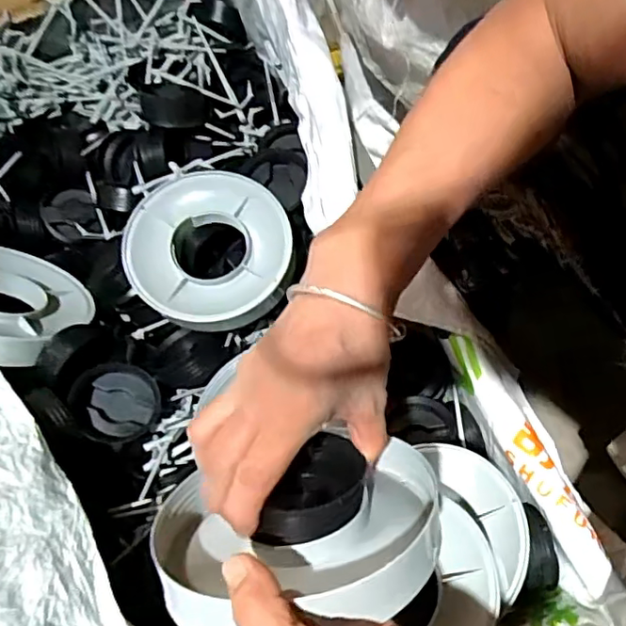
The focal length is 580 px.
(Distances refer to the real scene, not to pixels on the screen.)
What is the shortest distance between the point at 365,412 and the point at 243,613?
0.11 m

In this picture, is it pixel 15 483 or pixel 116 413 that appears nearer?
pixel 15 483

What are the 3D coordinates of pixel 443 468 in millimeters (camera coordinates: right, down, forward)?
(116, 135, 477)

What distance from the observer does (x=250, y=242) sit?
60.7 centimetres

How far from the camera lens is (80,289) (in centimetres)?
69.8

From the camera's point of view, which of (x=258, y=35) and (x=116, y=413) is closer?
(x=116, y=413)

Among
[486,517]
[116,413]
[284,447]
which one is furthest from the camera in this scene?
[116,413]

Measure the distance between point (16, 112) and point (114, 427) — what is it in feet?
1.63

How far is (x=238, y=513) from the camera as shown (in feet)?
0.95

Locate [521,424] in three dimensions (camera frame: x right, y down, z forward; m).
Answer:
(0.185, 0.099, 0.477)

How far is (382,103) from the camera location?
2.476 ft

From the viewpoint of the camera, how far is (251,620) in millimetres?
243

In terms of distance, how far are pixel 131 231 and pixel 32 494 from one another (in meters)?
0.26

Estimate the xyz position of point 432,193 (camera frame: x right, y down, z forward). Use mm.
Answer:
(67, -63, 310)

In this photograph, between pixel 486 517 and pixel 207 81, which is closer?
pixel 486 517

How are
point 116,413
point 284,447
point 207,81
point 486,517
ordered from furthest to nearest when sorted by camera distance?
1. point 207,81
2. point 116,413
3. point 486,517
4. point 284,447

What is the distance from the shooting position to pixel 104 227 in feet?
2.62

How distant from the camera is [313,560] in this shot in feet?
0.98

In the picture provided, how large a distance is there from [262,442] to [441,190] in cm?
16.0

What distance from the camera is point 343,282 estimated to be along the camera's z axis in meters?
0.30

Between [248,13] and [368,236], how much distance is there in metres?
0.65

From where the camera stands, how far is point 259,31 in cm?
84.8

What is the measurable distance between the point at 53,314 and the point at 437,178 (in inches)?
19.38
